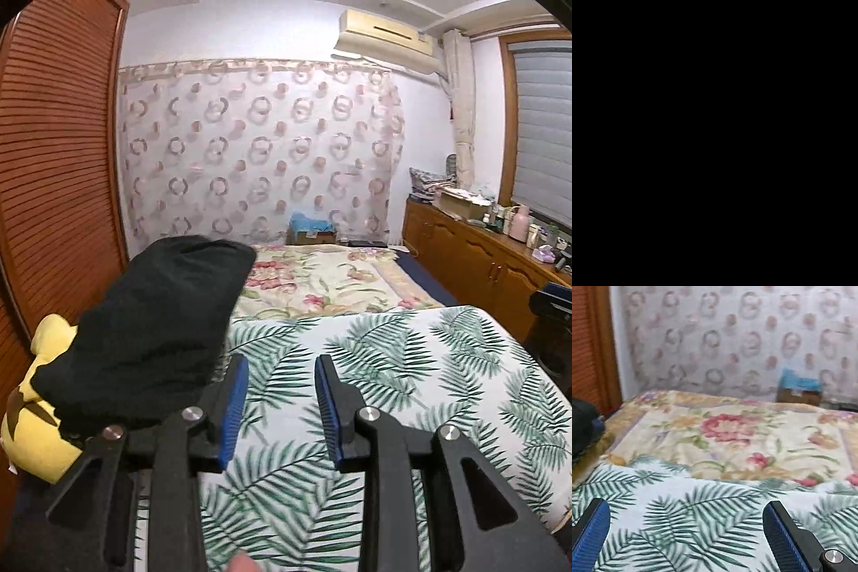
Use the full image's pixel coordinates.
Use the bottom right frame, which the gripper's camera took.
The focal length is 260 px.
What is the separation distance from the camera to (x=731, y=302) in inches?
72.55

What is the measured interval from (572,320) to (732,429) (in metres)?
0.918

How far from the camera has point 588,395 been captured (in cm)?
120.1

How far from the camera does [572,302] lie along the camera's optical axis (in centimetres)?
98.5

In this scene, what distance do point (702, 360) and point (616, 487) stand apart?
5.973ft

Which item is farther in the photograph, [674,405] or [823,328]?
[823,328]

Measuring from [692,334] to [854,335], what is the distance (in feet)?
4.252

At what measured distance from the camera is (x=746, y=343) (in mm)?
1966

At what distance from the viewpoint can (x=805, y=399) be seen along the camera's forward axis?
1.773 m

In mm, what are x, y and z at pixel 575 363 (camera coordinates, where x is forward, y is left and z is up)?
(1080, 653, 318)

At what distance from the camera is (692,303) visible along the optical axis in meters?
1.903

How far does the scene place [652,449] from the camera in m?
1.020

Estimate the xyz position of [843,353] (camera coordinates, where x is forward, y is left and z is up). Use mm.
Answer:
(1781, -1005, 578)

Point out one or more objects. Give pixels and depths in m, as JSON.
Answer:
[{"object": "fern cloth", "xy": [693, 534], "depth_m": 0.331}]

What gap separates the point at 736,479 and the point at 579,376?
88.5 centimetres

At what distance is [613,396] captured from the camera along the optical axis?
1.417m

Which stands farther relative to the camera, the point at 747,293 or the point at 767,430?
the point at 747,293

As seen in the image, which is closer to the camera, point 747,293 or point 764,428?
point 764,428
